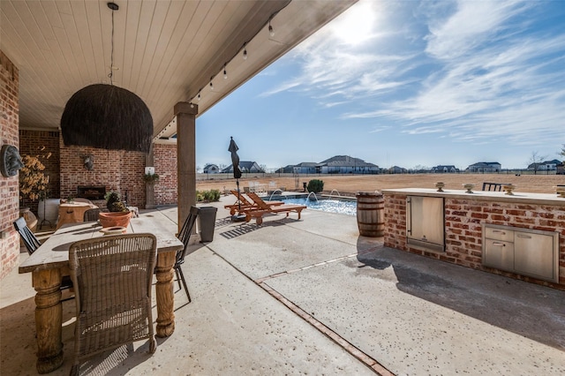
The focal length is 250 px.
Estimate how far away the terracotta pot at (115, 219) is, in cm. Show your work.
Edges: (99, 219), (130, 218)
Real size ≈ 34.1 cm
Size in the image = √((130 - 99)² + (219 - 218)²) = 31 px
Distance = focal length · real size / size in the image = 250 · 34.1 / 31 = 275.0 cm
